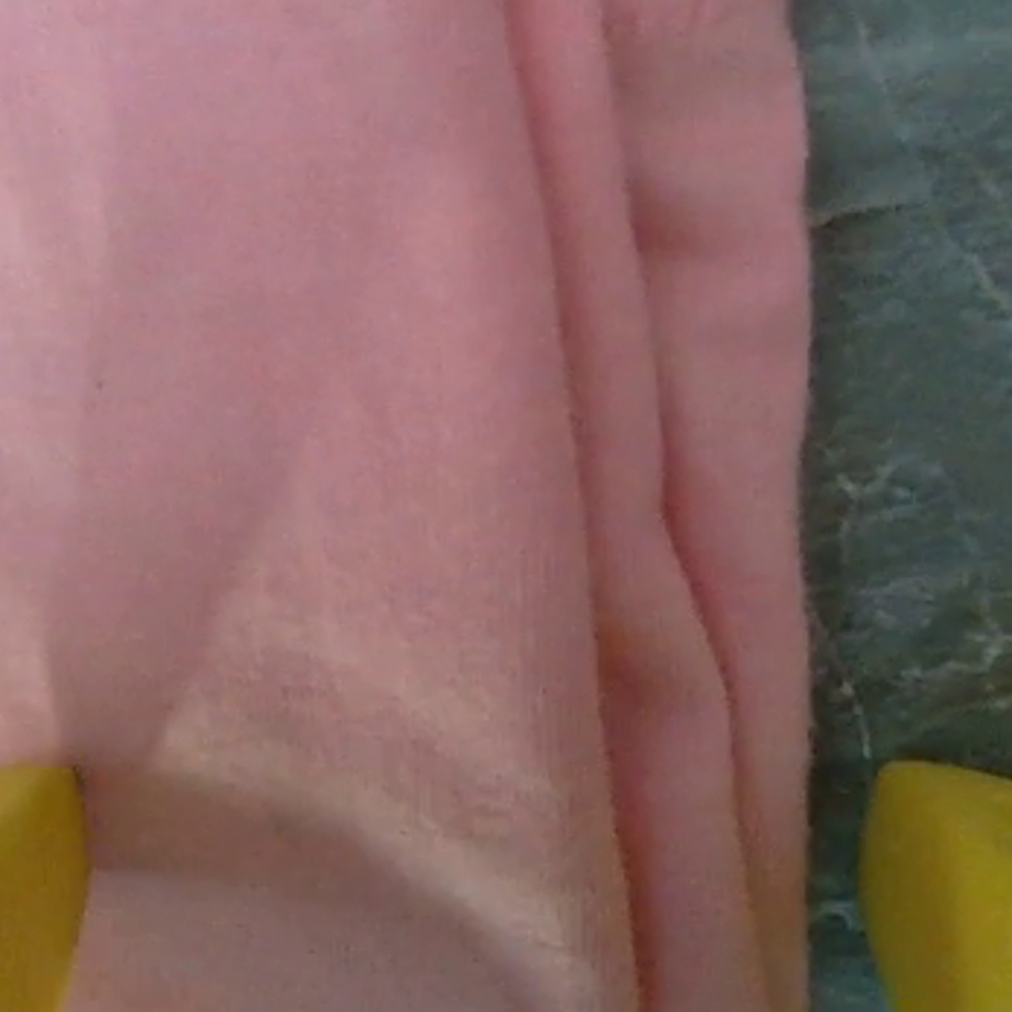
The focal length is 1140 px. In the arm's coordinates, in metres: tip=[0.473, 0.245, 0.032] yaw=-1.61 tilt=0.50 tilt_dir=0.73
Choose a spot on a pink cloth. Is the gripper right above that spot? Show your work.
Pink cloth: pixel (170, 249)
Spot straight below the gripper: (474, 813)
Error right in the picture ≈ -0.017 m
Error up in the picture ≈ 0.045 m
Picture right, in the arm's axes = (cos(yaw), sin(yaw)) = (cos(-1.61), sin(-1.61)) = (-0.039, -0.999)
Picture up, in the arm's axes = (-sin(yaw), cos(yaw)) = (0.999, -0.039)
Move = error right · picture right + error up · picture up = -0.017 · (-0.039, -0.999) + 0.045 · (0.999, -0.039) = (0.046, 0.015) m
New position = tip + move = (0.473, 0.245) + (0.046, 0.015) = (0.519, 0.260) m
Distance to move = √(0.046² + 0.015²) = 0.048 m
Lined up (within 0.02 m)? 0.048 ≥ 0.02, so no
